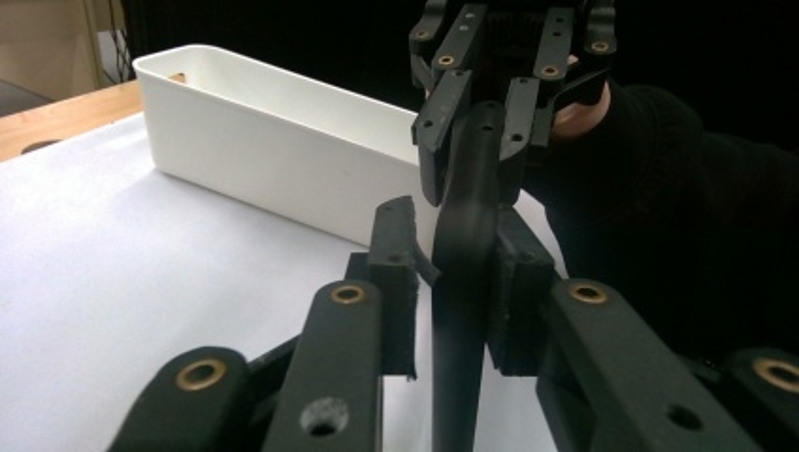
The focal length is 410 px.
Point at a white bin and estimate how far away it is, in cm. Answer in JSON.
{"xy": [276, 138], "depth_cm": 30.9}
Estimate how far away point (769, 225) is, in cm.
26.2
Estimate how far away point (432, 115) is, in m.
0.126
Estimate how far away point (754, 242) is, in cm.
26.6
